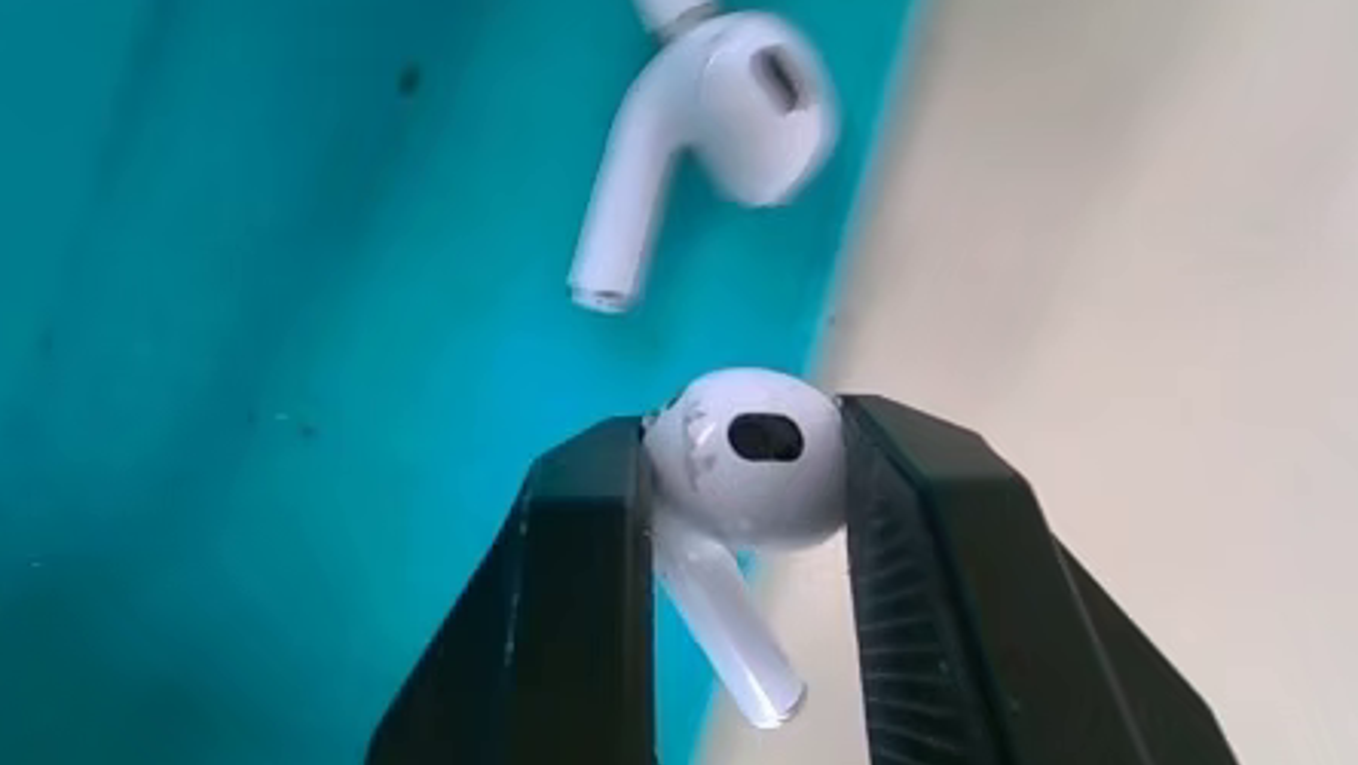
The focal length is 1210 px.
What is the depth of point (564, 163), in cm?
13.4
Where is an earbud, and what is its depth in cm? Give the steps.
Pixel: (738, 96)
Edges: (588, 214), (819, 59)
Apparent size = √((819 − 588)² + (214 − 59)²) = 278 px
True size ≈ 2.9 cm
Depth = focal length × true size / apparent size = 1210 × 2.9 / 278 = 12.6 cm
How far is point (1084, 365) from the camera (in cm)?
15.2
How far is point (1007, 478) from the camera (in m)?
0.078
